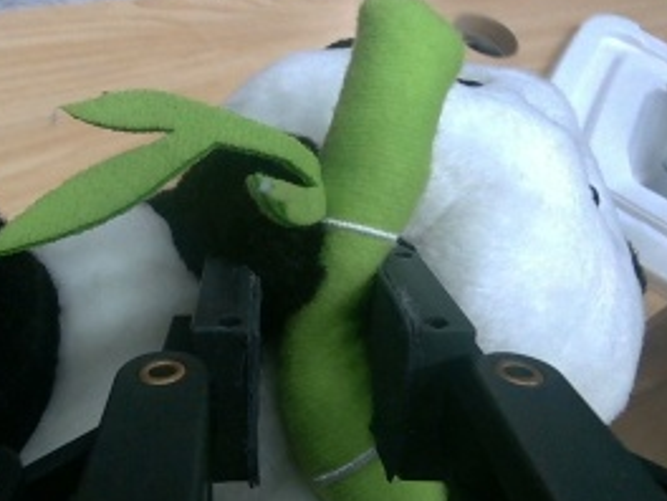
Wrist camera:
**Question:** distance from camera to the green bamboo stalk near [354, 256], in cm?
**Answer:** It's roughly 9.3 cm from the lens.

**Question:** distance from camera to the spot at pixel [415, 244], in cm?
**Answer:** It's roughly 11.1 cm from the lens.

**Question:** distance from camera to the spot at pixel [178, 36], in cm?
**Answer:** It's roughly 32.6 cm from the lens.

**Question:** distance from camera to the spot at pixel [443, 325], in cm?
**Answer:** It's roughly 8.1 cm from the lens.

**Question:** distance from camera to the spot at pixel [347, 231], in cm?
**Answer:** It's roughly 9.2 cm from the lens.

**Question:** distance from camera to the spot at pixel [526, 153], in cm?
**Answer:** It's roughly 12.0 cm from the lens.

